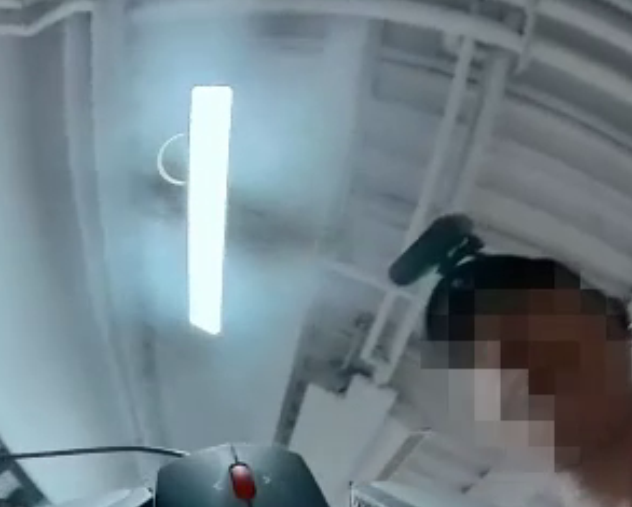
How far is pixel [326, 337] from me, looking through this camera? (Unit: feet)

7.0 feet

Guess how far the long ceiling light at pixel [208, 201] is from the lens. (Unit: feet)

4.7 feet

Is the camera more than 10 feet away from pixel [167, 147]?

no

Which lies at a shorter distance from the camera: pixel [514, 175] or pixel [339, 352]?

pixel [514, 175]

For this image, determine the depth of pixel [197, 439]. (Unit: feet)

10.4 feet

